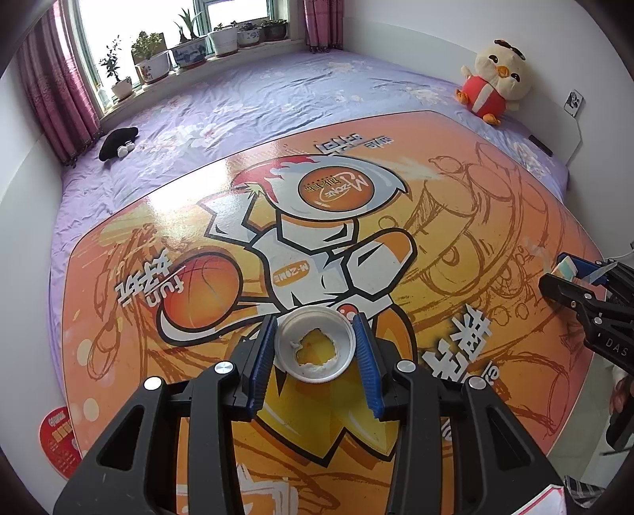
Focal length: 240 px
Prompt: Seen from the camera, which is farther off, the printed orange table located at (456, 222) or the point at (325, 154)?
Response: The point at (325, 154) is more distant.

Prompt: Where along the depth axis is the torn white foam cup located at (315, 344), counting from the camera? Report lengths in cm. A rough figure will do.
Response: It's roughly 12 centimeters from the lens.

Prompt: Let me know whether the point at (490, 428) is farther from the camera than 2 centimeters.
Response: yes

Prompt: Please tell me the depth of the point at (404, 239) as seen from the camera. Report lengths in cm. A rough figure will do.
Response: I'd say 16 centimeters.

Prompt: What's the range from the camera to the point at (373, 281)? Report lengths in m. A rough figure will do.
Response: Close to 0.14 meters.

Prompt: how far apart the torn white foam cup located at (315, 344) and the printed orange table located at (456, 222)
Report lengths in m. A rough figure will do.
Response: approx 0.14 meters

